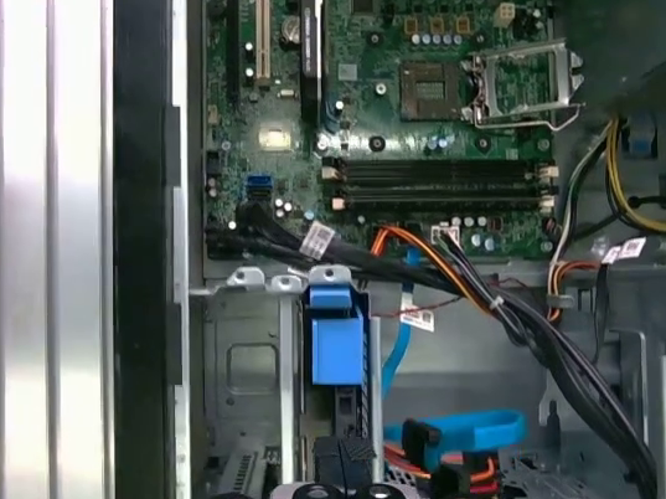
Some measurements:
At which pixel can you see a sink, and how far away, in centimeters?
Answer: Sink not visible
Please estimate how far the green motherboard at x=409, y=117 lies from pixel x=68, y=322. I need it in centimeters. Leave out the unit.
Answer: 28.7
